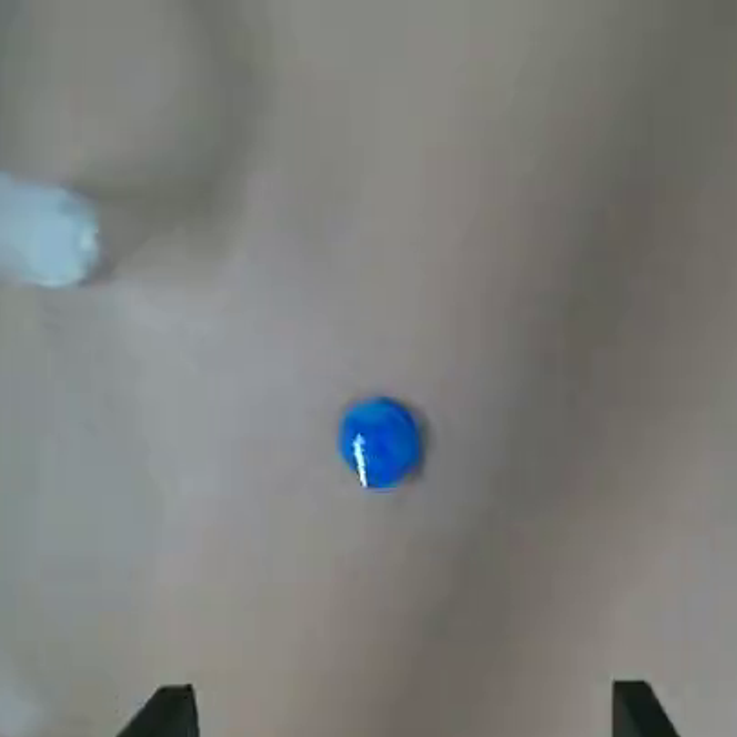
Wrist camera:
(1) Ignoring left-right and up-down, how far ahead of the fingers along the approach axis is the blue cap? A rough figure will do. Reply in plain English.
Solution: 363 millimeters more.
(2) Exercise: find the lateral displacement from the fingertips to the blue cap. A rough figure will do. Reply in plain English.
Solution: It's 43 millimeters to the left.
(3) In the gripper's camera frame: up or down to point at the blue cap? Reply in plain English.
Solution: Needs to go up.
